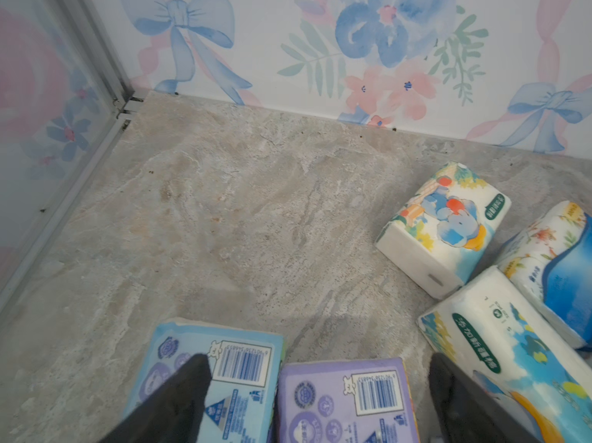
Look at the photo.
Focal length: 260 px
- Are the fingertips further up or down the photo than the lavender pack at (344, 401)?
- In the photo, the fingertips appear further up.
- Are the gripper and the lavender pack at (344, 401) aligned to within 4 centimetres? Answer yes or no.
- No.
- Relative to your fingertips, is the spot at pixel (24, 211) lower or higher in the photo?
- The spot at pixel (24, 211) is higher in the photo.
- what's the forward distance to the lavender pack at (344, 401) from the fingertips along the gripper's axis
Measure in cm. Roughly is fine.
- Around 5 centimetres forward.
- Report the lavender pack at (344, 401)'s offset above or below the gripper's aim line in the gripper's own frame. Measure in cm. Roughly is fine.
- It's 10 centimetres down in the gripper's frame.
